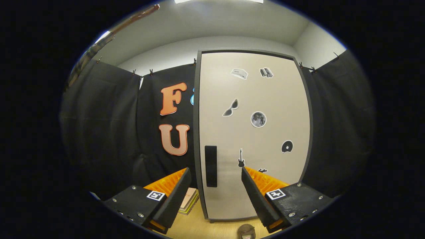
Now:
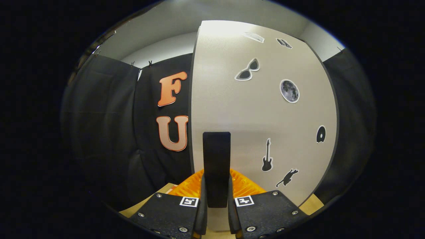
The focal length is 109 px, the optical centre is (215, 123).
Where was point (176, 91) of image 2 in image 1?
[177, 102]
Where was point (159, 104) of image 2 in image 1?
[161, 113]
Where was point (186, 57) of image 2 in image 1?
[186, 68]
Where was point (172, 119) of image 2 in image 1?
[174, 127]
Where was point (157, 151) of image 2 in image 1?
[159, 155]
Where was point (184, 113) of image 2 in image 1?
[185, 122]
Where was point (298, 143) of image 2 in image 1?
[267, 153]
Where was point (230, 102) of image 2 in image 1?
[221, 129]
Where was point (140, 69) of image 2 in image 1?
[141, 77]
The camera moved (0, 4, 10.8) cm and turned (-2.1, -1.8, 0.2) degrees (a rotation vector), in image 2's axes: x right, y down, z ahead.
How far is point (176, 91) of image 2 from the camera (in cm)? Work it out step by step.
In image 1: (177, 102)
Lens distortion: too large to triangulate
Estimated depth ≈ 75.1 cm
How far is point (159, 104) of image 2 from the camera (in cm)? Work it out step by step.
In image 1: (161, 113)
Lens distortion: too large to triangulate
Estimated depth ≈ 77.4 cm
